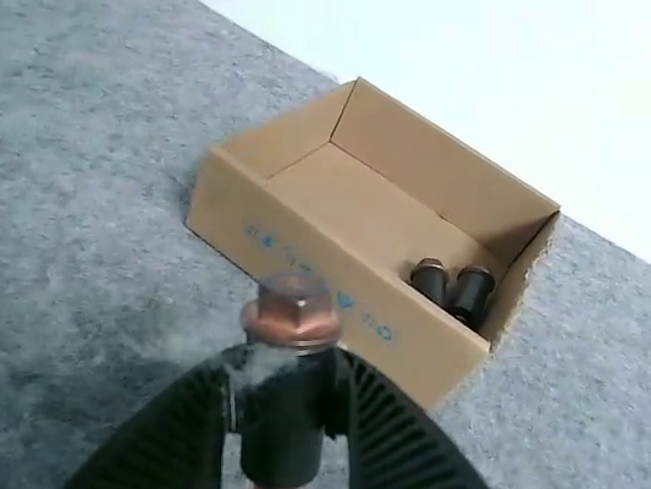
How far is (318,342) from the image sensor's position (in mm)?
116

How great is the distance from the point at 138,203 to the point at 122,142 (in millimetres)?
51

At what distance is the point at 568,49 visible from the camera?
0.384m

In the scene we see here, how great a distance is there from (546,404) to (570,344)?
0.189 feet

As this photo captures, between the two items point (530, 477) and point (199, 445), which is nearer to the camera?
point (199, 445)

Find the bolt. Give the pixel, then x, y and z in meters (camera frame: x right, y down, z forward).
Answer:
(290, 314), at (-0.007, 0.015, 0.114)

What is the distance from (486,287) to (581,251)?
0.144 metres

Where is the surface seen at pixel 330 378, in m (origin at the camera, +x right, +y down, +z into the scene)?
(0.001, 0.029, 0.120)

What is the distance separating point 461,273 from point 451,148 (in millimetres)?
83

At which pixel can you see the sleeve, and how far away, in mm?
(280,432), 117 mm

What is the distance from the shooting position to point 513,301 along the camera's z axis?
0.257m

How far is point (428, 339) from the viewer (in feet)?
0.746

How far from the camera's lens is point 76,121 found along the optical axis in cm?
30.7

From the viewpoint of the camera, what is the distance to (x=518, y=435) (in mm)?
257

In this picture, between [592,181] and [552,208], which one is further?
[592,181]

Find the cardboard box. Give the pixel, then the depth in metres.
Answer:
[265,242], 0.252 metres

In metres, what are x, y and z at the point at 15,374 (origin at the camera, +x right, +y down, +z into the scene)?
(-0.110, 0.046, 0.194)

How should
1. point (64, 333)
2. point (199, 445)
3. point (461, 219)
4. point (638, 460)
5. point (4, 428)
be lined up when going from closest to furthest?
point (199, 445), point (4, 428), point (64, 333), point (638, 460), point (461, 219)

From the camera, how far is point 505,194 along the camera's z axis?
13.35 inches

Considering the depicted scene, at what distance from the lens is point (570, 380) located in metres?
0.298
